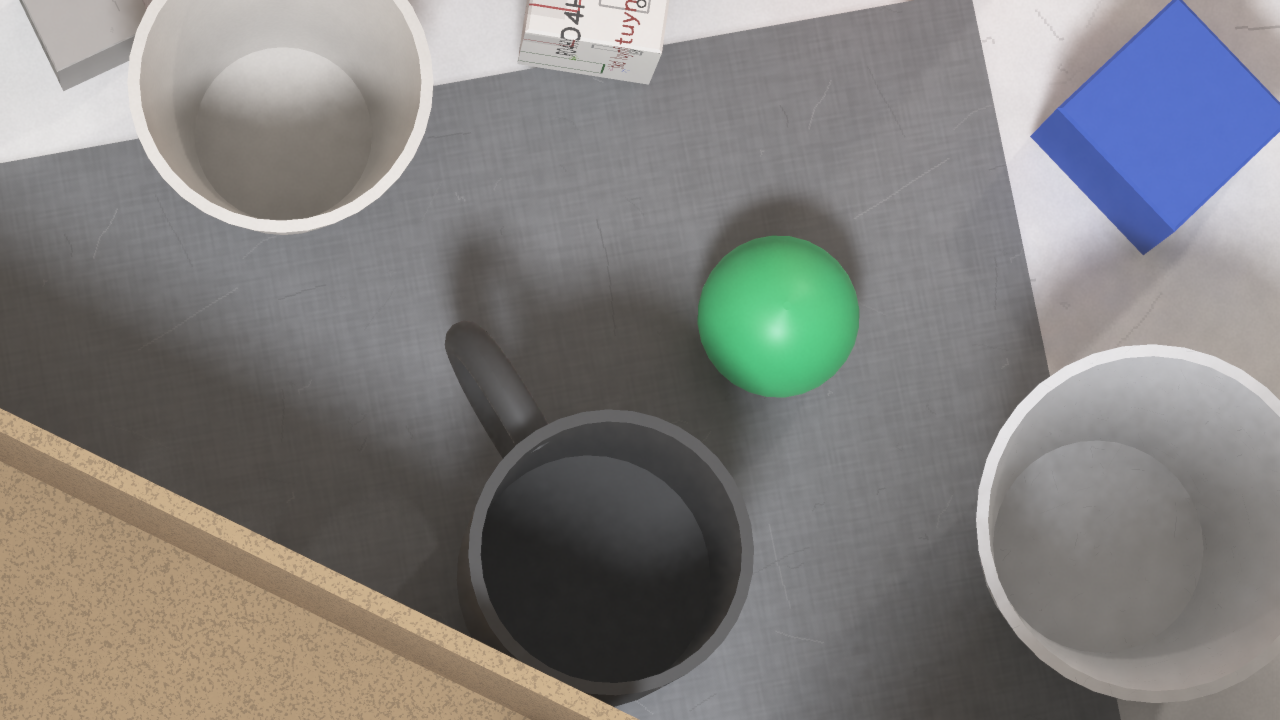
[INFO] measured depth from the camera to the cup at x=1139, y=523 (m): 1.136
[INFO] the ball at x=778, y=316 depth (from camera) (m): 1.096
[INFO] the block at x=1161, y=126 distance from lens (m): 1.108
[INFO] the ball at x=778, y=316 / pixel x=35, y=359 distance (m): 0.199
